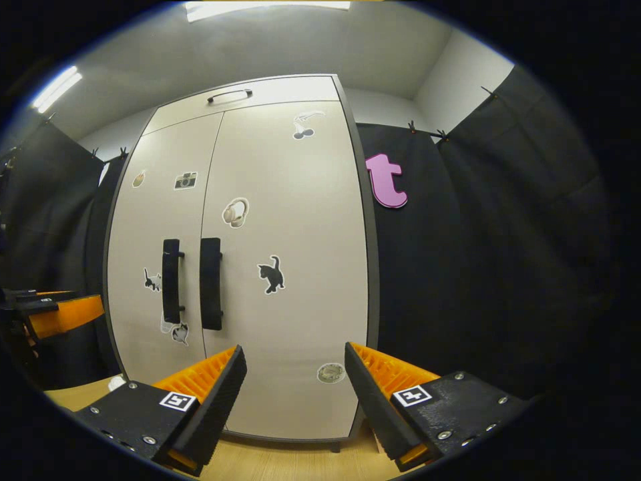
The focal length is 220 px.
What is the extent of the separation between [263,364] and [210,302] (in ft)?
0.436

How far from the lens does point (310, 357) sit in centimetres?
26.4

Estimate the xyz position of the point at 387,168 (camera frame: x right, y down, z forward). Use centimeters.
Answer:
(28.1, -33.1, 79.4)

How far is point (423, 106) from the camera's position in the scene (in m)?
1.443

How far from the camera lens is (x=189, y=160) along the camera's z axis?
1.021ft

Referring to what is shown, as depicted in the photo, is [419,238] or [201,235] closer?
[201,235]

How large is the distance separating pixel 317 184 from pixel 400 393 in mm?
302

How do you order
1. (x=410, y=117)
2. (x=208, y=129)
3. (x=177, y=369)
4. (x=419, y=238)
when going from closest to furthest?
1. (x=177, y=369)
2. (x=208, y=129)
3. (x=419, y=238)
4. (x=410, y=117)

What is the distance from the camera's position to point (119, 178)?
11.57 inches

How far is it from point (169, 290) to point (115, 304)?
19.0 cm

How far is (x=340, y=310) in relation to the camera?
0.915 ft

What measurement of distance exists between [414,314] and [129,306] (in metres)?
0.834

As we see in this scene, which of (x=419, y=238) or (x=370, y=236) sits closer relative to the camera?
(x=370, y=236)

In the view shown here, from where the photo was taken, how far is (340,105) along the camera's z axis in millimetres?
352

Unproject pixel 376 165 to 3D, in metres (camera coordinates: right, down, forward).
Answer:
(0.236, -0.342, 0.796)

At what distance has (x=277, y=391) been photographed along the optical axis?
249 millimetres

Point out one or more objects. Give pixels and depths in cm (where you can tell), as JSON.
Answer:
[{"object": "wooden floor", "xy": [289, 461]}, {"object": "pale shoe cabinet", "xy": [302, 307], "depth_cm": 27.7}]

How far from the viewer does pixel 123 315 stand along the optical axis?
0.805ft
